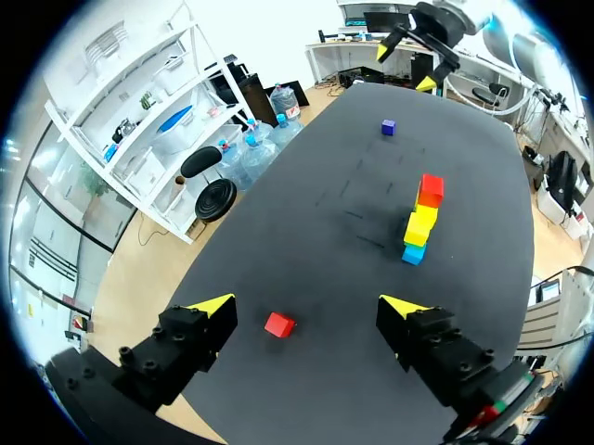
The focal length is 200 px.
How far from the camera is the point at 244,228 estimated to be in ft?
1.319

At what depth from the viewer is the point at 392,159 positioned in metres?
0.391

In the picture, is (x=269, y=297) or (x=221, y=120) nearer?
(x=269, y=297)

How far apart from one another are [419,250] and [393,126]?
338 mm

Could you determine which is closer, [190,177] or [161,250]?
[190,177]

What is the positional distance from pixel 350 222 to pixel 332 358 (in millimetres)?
233

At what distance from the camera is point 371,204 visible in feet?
1.150

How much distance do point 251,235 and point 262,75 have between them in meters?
2.289

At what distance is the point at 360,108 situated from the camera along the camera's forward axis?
52.7cm

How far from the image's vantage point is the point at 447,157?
1.164 feet

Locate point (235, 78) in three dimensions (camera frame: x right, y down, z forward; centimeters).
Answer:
(-65.3, -137.6, 133.8)

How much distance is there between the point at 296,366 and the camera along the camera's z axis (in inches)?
9.66

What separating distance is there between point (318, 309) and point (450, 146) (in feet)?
1.604

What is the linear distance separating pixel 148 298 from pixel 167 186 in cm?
103.4

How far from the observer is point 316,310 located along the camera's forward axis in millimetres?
285

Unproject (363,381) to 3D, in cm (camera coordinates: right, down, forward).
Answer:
(8.4, 22.7, 20.9)

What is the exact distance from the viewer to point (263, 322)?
0.966ft

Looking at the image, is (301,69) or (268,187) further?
(301,69)

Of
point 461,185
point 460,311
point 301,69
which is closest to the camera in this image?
point 460,311

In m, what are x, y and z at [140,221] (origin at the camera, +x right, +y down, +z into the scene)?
(-2.167, -0.071, 1.886)

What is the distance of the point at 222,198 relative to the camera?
3.485 ft

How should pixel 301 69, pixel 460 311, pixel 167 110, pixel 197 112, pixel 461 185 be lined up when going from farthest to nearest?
pixel 301 69 > pixel 167 110 > pixel 197 112 > pixel 461 185 > pixel 460 311

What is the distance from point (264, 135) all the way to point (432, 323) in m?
1.414
